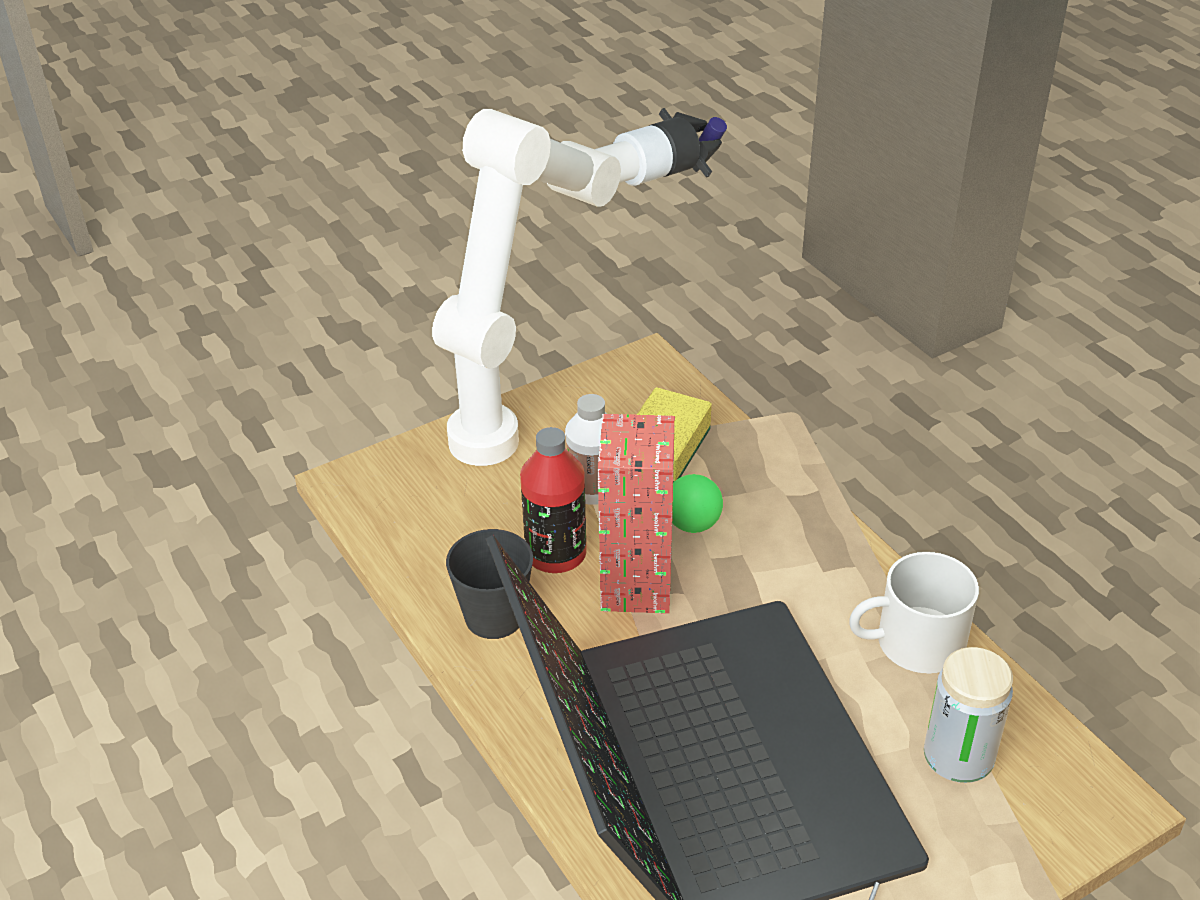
Checking: how far is the box at column 635, row 512 from my camera right now? Reply in plain English.
It's 4.8 ft away.

How far off is the mug at column 926, row 594 from whoever took this picture? Reply in plain English.
5.1 ft from the camera.

Which is the far one, the spot at pixel column 1015, row 654 or the jar at column 968, row 714? Reply in plain English.
I think the spot at pixel column 1015, row 654.

